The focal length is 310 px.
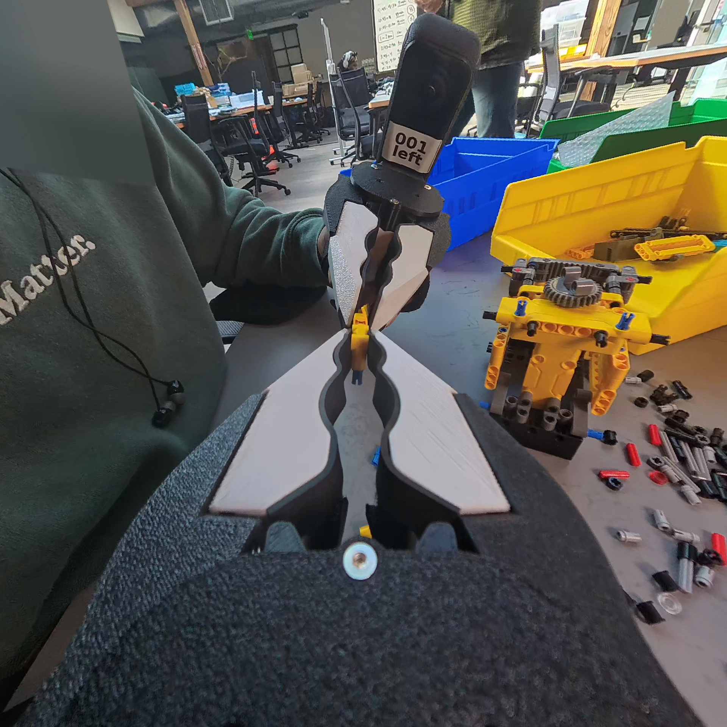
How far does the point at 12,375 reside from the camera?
16.2 cm

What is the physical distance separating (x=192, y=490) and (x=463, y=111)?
8.685ft

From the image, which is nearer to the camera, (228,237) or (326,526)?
(326,526)

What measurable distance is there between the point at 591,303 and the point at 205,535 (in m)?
0.203

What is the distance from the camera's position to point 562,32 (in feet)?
11.810

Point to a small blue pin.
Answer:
(357,377)

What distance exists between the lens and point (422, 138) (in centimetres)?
21.3

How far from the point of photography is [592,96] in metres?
2.984

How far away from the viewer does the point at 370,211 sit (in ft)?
0.678

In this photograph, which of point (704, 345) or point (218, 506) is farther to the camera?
point (704, 345)

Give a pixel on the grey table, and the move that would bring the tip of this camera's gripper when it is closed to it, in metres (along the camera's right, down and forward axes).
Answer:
(452, 314), offset (0.102, -0.041, 0.197)

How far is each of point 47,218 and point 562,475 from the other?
36.9cm

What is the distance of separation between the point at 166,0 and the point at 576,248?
7.990m

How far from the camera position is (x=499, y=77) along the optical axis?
5.279 ft

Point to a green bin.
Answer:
[650, 142]

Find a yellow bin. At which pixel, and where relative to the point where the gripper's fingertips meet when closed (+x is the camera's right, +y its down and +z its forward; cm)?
(590,204), offset (28.4, -18.5, 23.0)

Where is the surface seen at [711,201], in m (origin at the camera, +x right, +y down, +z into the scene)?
(0.439, -0.205, 0.385)

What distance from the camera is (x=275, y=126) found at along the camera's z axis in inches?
170.09

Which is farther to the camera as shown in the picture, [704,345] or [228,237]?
[228,237]

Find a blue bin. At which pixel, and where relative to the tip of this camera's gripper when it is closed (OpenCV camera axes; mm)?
(492, 177), offset (180, -247, 276)

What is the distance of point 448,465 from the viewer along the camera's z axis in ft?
0.239

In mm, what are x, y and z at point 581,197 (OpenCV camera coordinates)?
(268, -203, 374)
